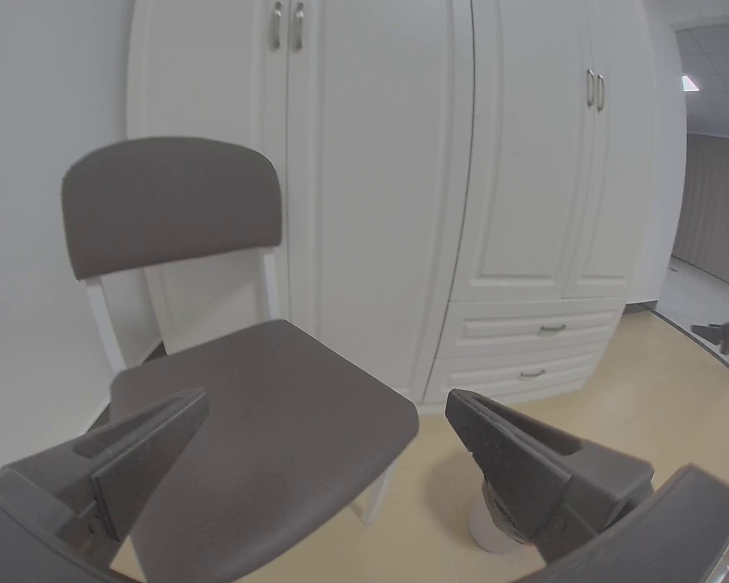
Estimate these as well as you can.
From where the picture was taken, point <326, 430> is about 32.1 cm away.
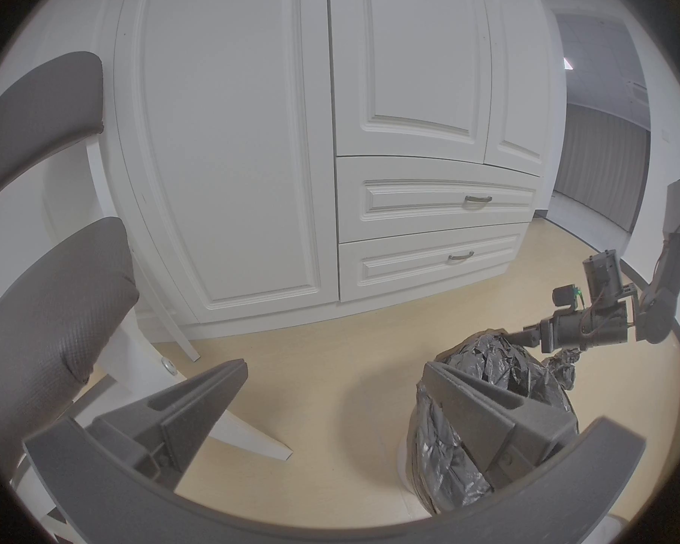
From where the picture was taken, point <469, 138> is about 35.1 cm away.
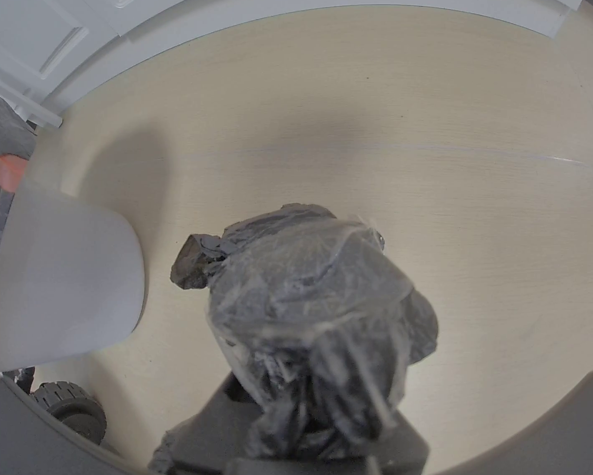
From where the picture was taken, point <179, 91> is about 25.6 cm away.
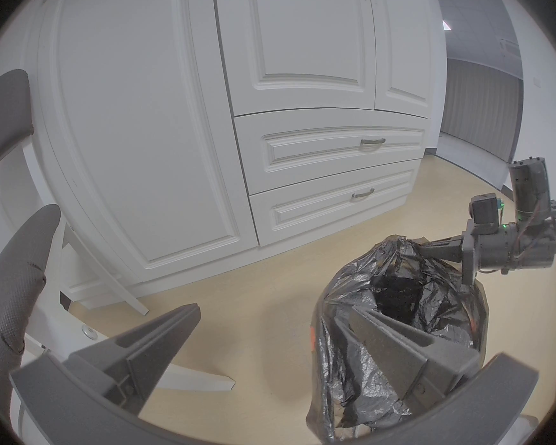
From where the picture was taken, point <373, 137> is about 43.4 cm away.
